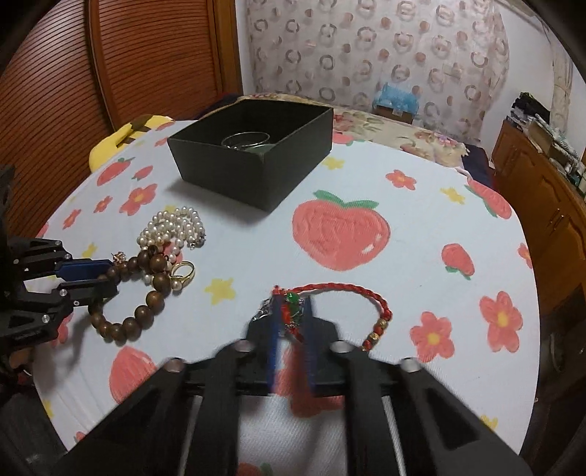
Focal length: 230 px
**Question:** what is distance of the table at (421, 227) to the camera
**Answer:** roughly 17.3 centimetres

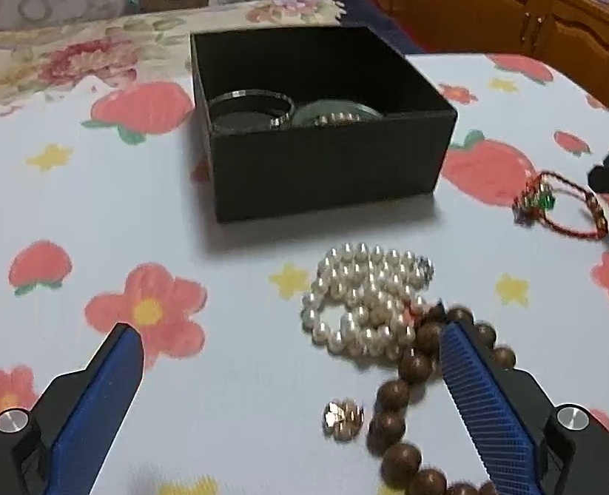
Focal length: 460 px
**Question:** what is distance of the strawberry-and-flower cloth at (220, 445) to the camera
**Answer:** roughly 15.7 centimetres

